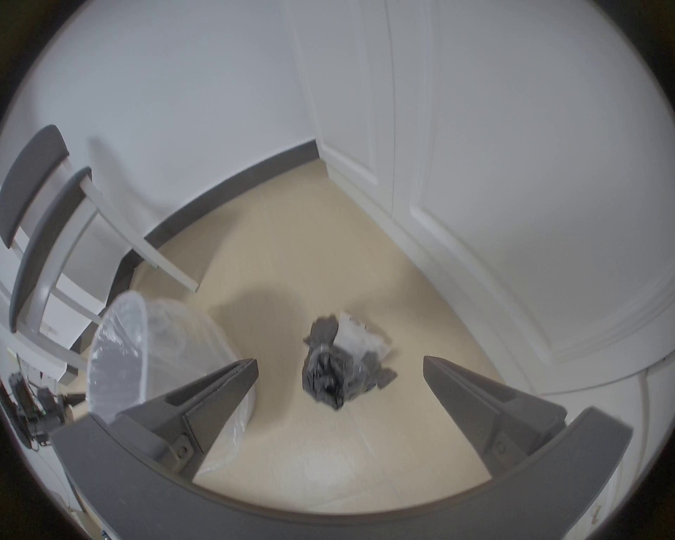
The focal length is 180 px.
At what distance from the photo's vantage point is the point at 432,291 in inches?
13.74

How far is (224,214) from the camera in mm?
653

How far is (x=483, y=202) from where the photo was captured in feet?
0.508

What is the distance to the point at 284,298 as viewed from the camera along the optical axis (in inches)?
15.70

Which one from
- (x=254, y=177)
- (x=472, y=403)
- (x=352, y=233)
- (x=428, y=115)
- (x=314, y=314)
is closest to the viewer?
(x=472, y=403)

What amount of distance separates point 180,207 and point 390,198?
83.9 cm

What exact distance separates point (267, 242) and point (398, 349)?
1.430 feet

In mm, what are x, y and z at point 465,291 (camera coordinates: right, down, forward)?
(194, 30, 240)

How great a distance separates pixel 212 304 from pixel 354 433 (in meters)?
0.447

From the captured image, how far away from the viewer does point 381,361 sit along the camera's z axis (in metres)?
0.297

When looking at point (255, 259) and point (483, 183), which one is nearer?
point (483, 183)

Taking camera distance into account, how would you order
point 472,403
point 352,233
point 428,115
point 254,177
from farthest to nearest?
point 254,177 > point 352,233 > point 428,115 > point 472,403

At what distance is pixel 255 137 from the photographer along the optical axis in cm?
57.2

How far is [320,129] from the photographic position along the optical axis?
442 millimetres

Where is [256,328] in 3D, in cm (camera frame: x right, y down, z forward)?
(-17.8, 12.6, 37.0)

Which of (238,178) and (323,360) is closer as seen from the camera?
(323,360)

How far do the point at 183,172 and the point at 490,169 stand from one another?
2.949 ft

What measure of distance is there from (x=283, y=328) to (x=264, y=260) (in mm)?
204

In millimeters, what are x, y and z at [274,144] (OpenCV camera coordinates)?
(-260, -517, 627)

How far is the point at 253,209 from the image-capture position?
0.625m

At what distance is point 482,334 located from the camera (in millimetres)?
252

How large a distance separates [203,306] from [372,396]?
1.542 feet
